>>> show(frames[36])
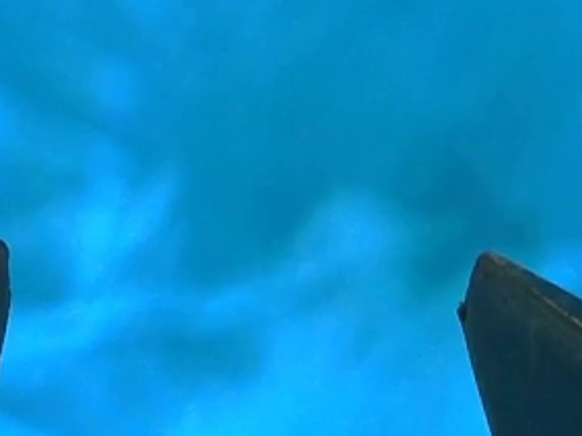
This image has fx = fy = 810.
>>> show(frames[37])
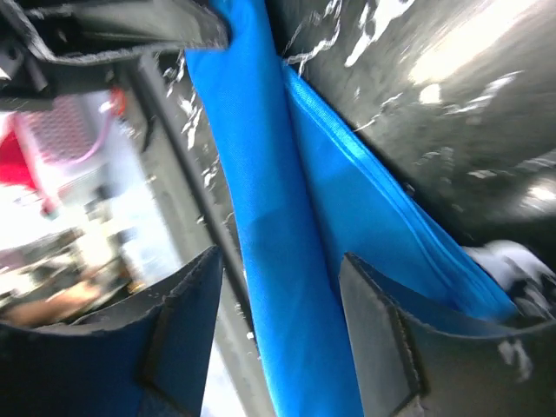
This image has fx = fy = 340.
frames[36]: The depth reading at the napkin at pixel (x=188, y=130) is 213 millimetres.
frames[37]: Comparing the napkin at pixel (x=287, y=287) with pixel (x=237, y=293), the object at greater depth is pixel (x=237, y=293).
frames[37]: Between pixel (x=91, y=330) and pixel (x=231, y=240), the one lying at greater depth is pixel (x=231, y=240).
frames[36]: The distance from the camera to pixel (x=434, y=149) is 218 millimetres.
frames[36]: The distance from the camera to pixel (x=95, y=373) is 217 millimetres.
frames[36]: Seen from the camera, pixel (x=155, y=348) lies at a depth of 217 millimetres.
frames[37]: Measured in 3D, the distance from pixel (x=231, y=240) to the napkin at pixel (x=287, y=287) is 123 millimetres.
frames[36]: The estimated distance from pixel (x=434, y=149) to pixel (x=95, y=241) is 94 millimetres.
